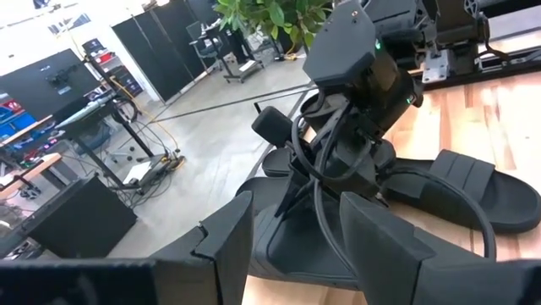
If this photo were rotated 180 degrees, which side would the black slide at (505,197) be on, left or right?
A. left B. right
A
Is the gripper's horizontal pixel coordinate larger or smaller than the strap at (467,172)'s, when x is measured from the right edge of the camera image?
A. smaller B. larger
B
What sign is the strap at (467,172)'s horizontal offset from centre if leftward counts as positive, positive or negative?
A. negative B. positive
A
